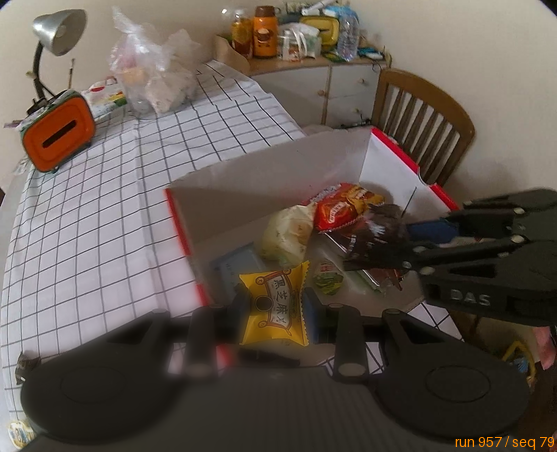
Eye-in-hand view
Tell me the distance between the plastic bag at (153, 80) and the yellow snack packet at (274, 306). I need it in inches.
23.2

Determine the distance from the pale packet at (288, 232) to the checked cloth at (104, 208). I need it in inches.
13.2

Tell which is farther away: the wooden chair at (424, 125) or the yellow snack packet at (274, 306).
wooden chair

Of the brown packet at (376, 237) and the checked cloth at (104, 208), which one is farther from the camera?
checked cloth

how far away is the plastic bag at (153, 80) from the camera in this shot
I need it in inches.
18.9

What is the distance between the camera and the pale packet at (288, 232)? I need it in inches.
11.6

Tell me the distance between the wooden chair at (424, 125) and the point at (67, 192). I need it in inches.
44.9

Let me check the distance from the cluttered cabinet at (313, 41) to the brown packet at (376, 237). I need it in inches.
33.7

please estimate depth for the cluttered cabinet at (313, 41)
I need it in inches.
28.1

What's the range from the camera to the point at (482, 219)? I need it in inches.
5.3

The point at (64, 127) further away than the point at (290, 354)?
Yes

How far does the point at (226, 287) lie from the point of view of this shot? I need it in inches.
11.2

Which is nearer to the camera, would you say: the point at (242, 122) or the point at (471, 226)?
point at (471, 226)

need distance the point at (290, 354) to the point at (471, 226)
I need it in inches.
8.4

